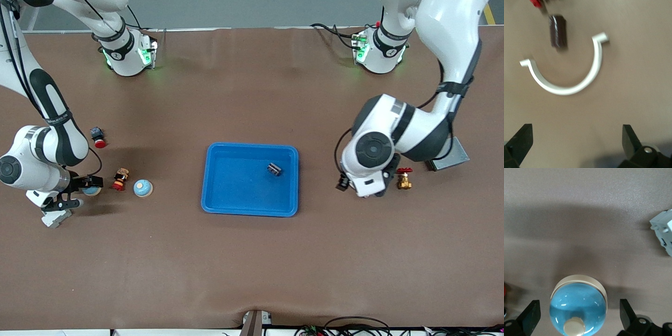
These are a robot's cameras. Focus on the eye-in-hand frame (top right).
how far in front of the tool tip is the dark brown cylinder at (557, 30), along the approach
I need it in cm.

15 cm

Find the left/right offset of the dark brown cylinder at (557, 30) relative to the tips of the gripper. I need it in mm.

left: 48 mm

